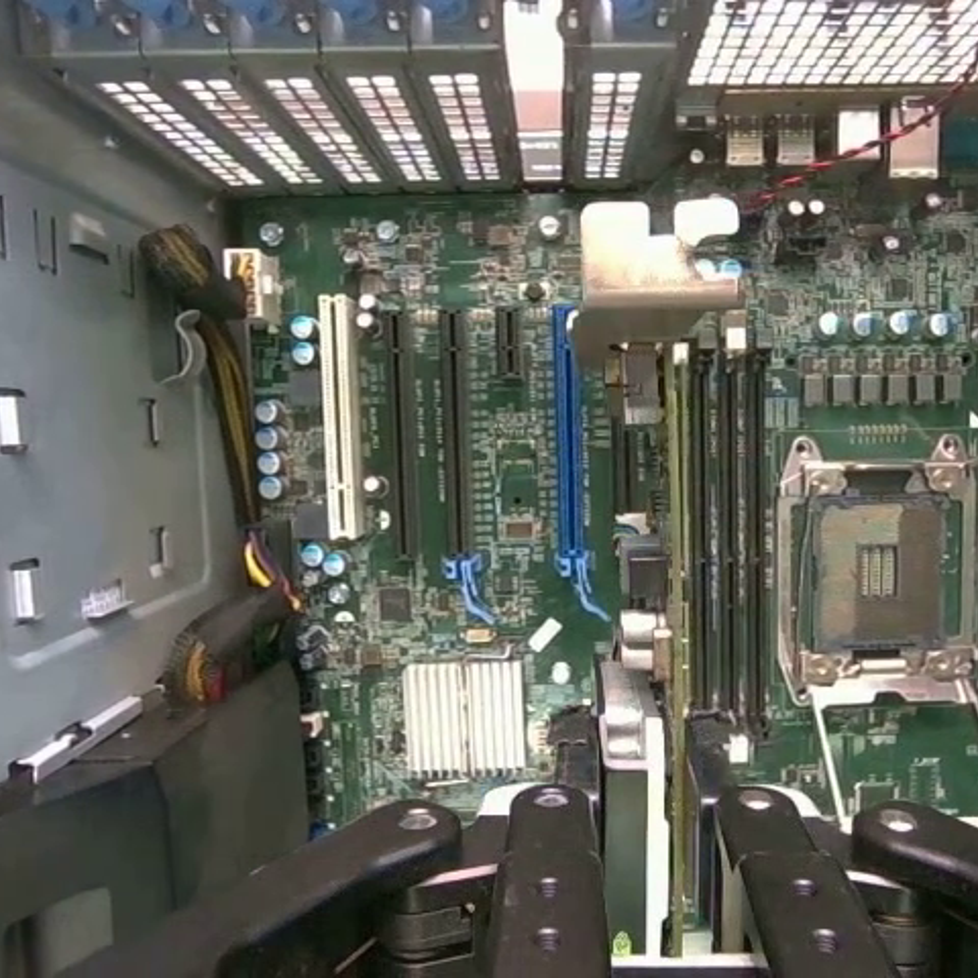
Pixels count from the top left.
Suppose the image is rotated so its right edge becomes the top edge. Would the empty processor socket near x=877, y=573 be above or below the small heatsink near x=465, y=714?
Above.
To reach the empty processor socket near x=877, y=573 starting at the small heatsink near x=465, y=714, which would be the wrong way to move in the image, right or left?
Left.
